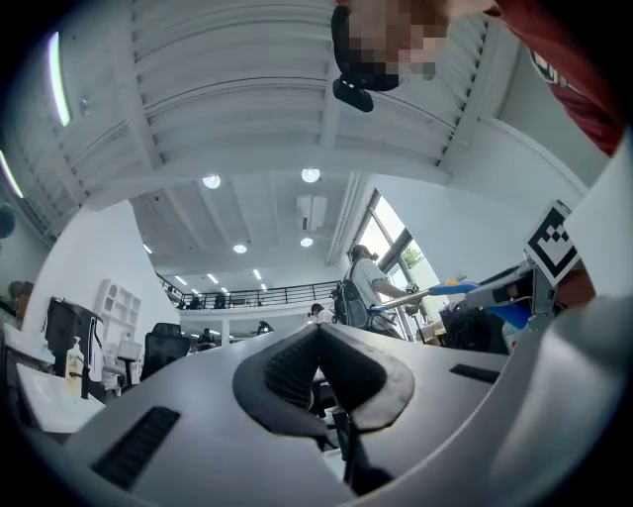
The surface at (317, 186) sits 518 cm from the camera.
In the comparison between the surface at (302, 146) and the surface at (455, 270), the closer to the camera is the surface at (302, 146).
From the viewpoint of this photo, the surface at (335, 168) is 154 cm away.
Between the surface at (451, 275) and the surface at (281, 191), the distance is 538 cm.
